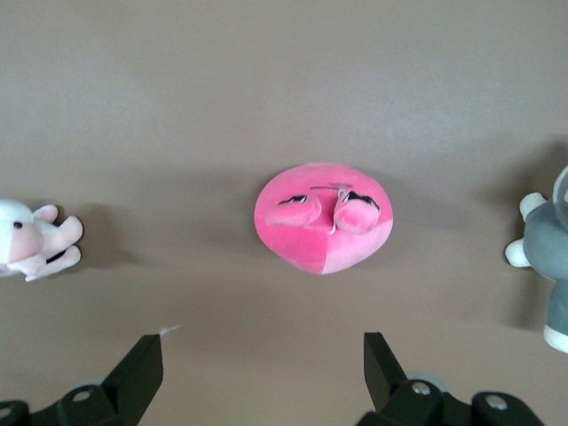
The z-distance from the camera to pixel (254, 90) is 52.7 cm.
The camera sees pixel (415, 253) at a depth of 53.7 cm.
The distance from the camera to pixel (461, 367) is 56.0 cm.
